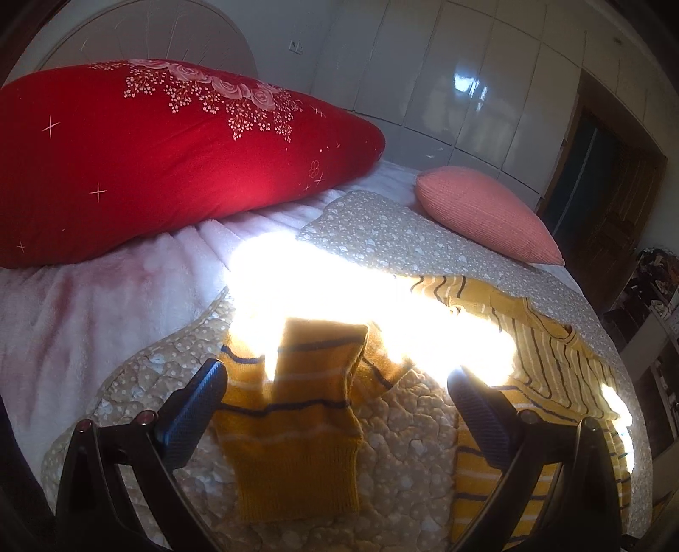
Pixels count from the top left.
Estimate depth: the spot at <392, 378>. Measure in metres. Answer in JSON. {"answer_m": 0.210}
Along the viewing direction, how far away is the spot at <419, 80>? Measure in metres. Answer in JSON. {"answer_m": 1.502}
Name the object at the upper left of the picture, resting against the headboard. It is a large red pillow with floral embroidery.
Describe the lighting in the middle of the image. Overexposed by bright sunlight
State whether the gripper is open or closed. Open
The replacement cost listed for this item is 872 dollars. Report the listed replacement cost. 872 dollars
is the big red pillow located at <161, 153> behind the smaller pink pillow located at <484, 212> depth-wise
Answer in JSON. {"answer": false}
